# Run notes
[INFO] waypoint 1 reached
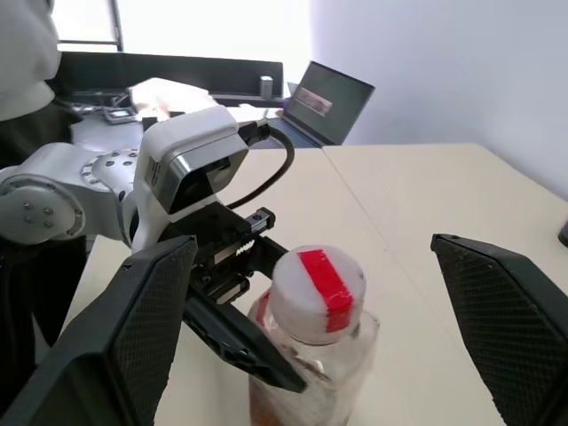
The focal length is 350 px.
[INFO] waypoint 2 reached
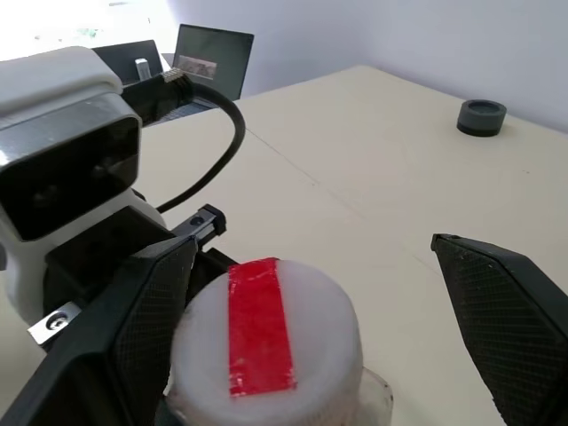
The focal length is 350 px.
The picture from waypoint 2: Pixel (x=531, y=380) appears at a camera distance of 6.2cm.
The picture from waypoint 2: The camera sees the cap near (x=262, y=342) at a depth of 7.3cm.
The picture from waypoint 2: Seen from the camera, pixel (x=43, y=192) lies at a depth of 9.5cm.
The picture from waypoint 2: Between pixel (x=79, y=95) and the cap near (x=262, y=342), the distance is 8.5cm.
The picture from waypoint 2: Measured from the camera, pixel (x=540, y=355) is 6.1cm away.
